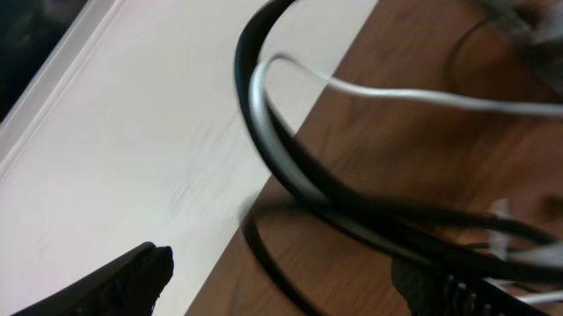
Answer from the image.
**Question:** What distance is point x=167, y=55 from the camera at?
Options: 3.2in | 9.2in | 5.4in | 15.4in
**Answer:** 15.4in

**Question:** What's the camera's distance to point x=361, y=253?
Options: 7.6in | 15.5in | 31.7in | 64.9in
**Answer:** 15.5in

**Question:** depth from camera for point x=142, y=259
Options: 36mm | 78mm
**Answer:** 78mm

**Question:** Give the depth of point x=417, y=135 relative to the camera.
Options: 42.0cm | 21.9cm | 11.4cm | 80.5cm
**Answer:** 42.0cm

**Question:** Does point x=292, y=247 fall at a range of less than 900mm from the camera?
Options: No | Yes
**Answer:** Yes

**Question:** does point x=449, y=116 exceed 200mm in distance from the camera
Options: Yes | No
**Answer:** Yes

